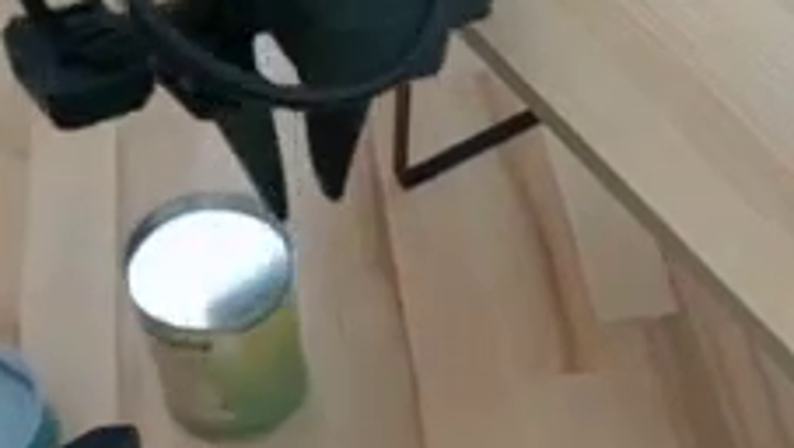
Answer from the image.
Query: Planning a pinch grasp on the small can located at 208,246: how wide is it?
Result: 0.059 metres
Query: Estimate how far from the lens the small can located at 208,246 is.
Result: 0.456 metres
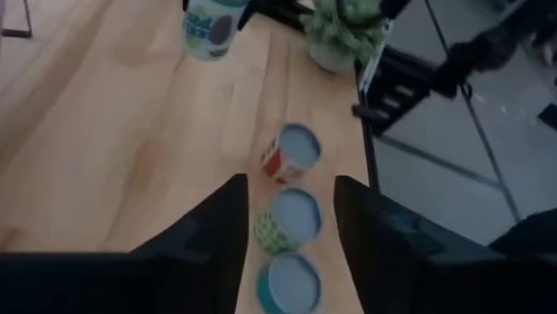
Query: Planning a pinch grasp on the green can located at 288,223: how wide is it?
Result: 0.056 metres
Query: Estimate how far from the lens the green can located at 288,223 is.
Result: 0.364 metres
